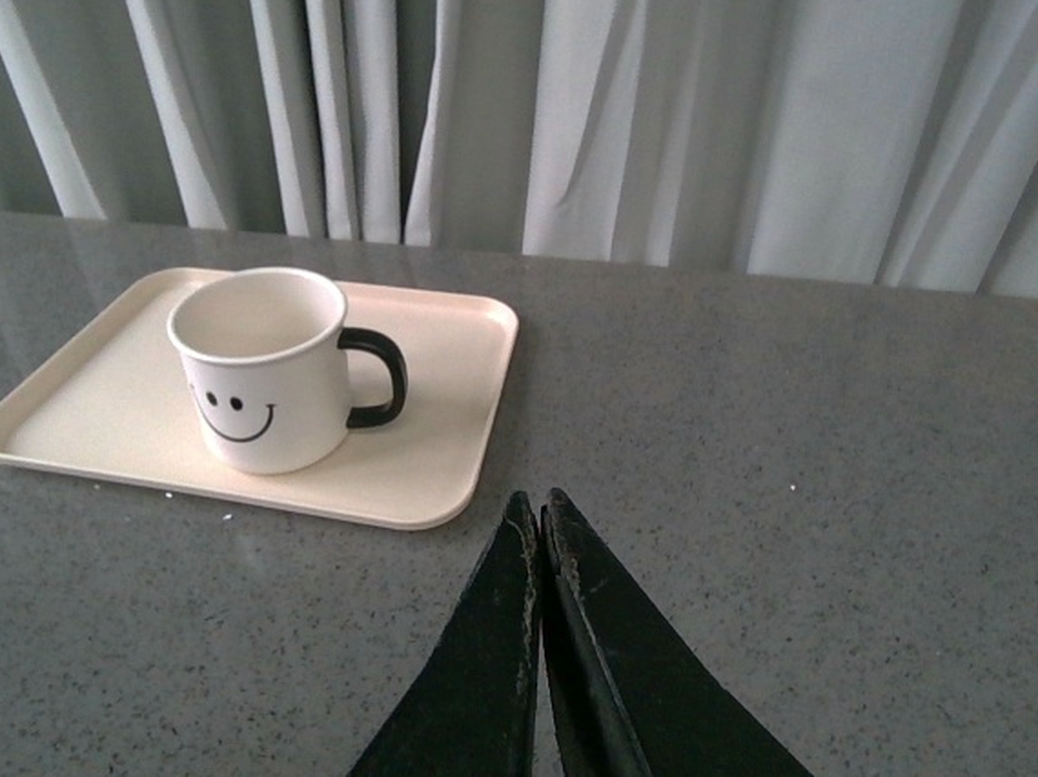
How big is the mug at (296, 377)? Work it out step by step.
Physical size ≈ 11.6 cm
Edges: (259, 270), (324, 456)
Apparent size = √((324 - 259)² + (456 - 270)²) = 197 px
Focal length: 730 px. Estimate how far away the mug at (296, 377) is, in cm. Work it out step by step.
Distance from the camera = focal length · physical size / apparent size = 730 · 11.6 / 197 = 43.0 cm
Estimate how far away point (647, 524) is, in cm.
38.6
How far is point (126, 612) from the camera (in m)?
0.341
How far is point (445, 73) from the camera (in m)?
0.546
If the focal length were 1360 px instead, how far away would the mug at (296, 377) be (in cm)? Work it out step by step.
Distance from the camera = focal length · physical size / apparent size = 1360 · 11.6 / 197 = 80.1 cm
